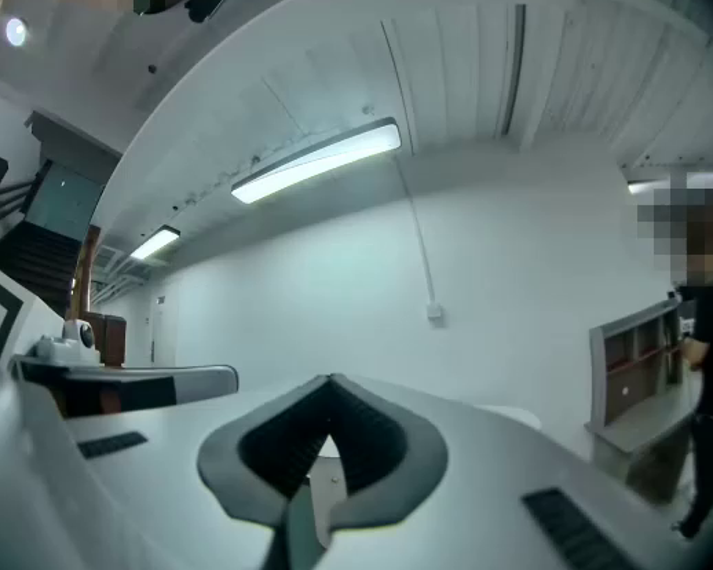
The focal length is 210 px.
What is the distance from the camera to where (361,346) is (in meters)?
1.32

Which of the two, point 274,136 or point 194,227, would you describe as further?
point 194,227

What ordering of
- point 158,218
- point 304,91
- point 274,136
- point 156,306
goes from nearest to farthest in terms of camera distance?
point 304,91
point 274,136
point 158,218
point 156,306

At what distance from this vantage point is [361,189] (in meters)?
1.54

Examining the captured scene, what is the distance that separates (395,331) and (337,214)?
0.97 m

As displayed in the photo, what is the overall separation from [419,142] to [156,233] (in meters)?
2.47

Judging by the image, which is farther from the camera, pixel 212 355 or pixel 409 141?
pixel 212 355

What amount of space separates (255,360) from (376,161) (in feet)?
6.27

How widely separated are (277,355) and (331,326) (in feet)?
1.67

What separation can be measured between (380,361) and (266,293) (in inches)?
41.27

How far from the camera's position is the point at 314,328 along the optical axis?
1443 mm

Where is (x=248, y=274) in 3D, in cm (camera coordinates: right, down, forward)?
(-98.6, -8.5, 174.6)

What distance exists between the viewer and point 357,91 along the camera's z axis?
92.6cm

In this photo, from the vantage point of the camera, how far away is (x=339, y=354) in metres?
1.35

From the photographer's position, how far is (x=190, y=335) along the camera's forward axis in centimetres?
188.5

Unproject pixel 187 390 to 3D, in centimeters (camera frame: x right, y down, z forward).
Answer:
(-8.4, 5.6, 8.1)

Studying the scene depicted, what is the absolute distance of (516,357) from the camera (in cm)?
103.0

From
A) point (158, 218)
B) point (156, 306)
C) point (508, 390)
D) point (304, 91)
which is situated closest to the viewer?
point (304, 91)

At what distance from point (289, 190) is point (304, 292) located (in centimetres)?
95.2

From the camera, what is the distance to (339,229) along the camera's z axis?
1.53m

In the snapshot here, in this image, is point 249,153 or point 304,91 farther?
point 249,153

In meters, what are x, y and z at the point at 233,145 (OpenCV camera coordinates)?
(-0.845, -0.971, 1.111)

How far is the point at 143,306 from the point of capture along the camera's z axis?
8.065ft
